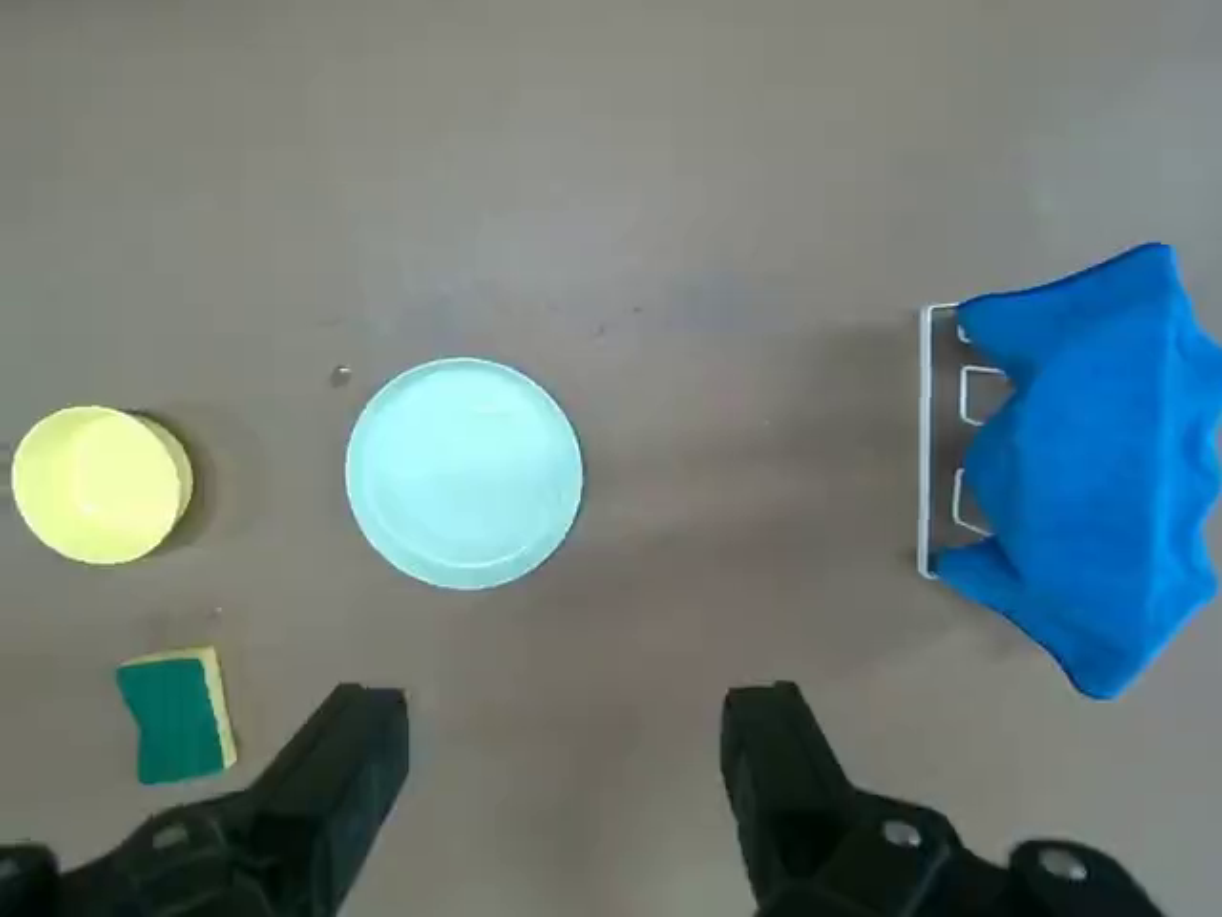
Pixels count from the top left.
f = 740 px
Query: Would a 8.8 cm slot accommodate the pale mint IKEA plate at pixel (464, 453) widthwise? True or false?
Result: false
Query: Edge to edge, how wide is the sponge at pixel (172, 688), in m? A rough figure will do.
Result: 0.07 m
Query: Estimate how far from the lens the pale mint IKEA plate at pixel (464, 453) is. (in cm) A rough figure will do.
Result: 59 cm
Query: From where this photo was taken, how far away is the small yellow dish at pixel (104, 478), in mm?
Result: 577 mm
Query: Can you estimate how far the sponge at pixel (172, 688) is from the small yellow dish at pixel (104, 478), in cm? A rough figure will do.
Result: 18 cm
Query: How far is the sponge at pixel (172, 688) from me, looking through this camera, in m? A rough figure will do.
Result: 0.60 m
